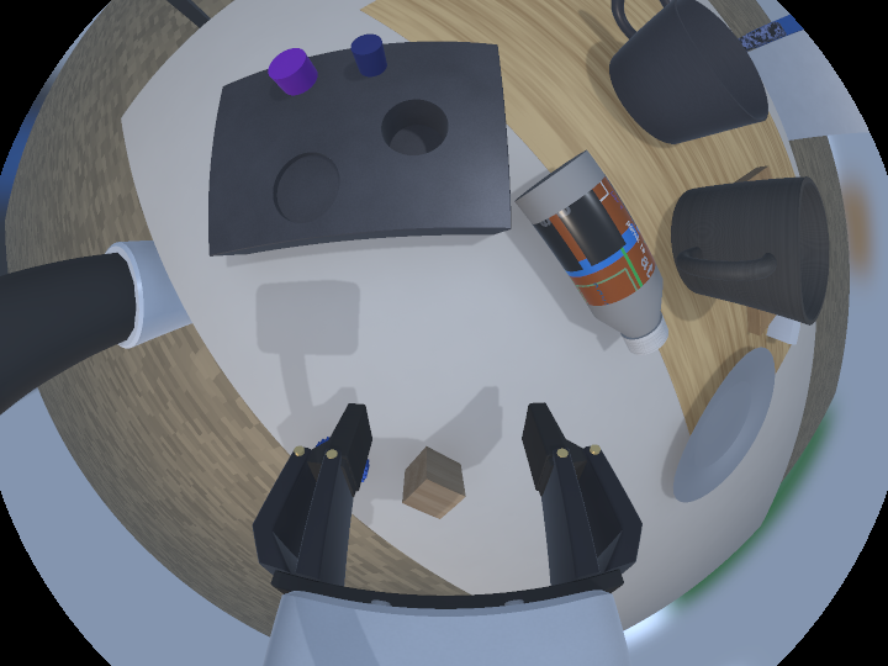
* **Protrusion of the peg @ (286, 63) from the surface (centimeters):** 1.8
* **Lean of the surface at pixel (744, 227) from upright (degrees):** 0
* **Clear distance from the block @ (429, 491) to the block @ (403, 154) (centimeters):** 13.6
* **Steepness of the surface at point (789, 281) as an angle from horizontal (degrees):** 90
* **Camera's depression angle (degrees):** 75
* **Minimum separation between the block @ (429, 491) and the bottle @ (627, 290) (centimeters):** 13.3
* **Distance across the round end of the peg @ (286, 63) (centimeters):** 1.9
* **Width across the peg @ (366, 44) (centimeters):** 1.4
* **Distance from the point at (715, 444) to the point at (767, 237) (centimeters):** 27.0
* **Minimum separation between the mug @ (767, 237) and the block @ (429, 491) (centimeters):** 19.0
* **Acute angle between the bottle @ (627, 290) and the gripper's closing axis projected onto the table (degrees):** 50
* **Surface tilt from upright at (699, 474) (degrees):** 69
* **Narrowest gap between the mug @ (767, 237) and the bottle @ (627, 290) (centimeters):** 1.7
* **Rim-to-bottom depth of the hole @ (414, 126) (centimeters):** 2.9
